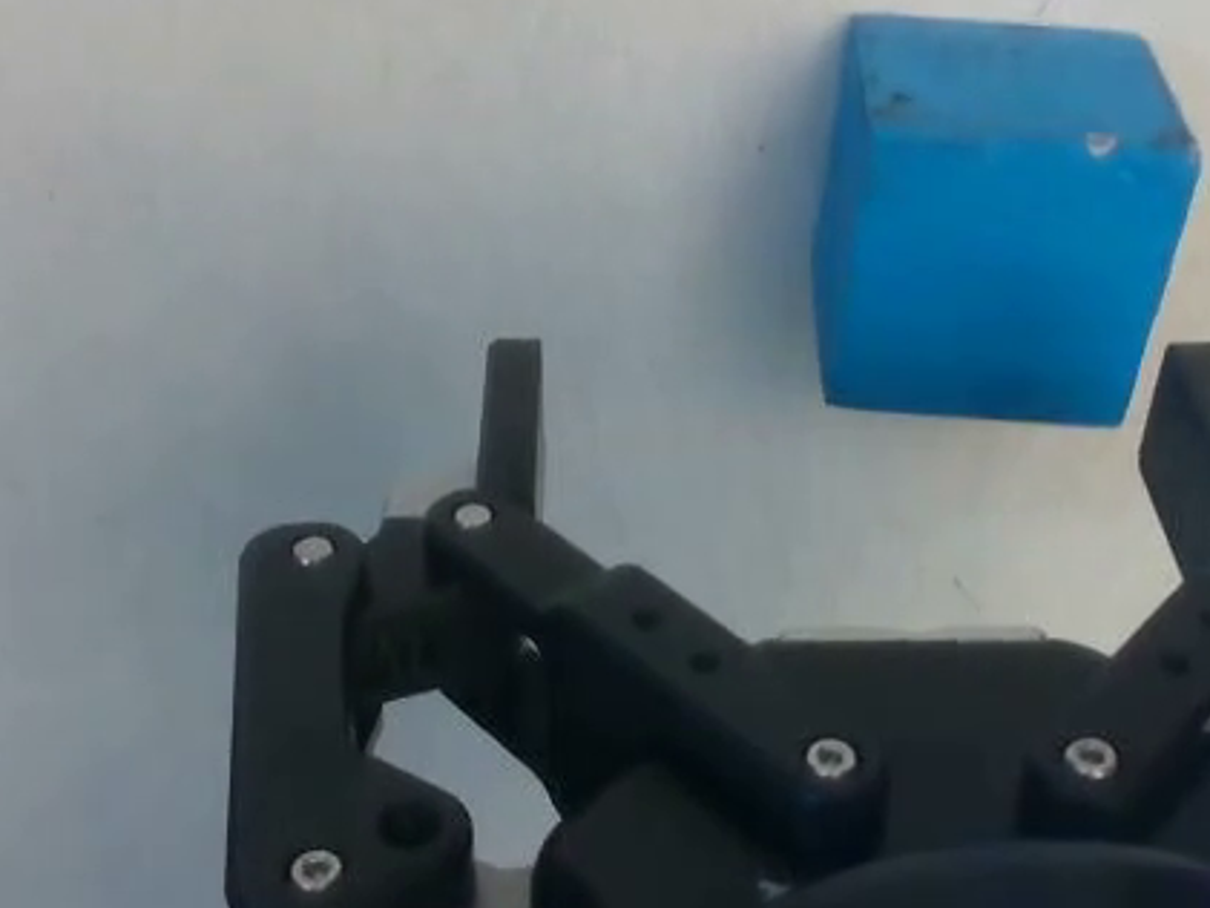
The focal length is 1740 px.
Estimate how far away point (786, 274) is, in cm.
33.2
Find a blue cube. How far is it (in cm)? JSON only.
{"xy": [1010, 162], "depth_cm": 26.3}
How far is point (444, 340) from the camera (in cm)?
34.4
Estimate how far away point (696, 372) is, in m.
0.346
